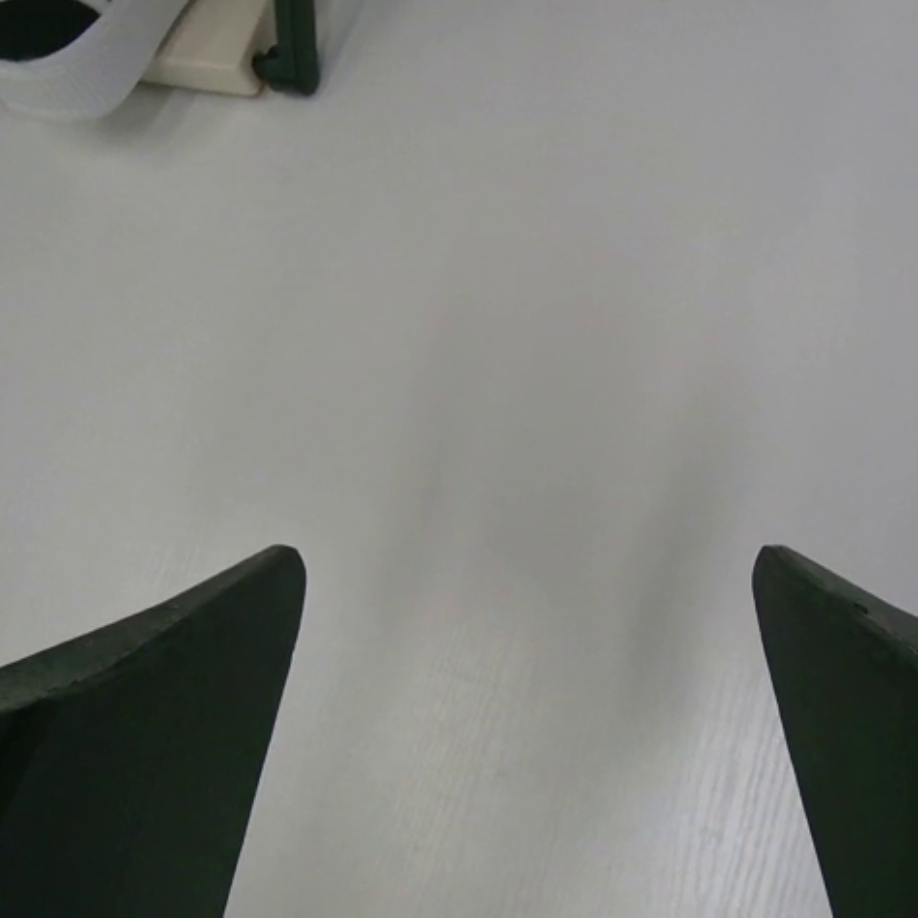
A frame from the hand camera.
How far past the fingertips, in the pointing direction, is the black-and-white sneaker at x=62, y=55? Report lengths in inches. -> 13.3 in
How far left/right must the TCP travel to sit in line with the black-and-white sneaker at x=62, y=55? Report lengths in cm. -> 25.0 cm left
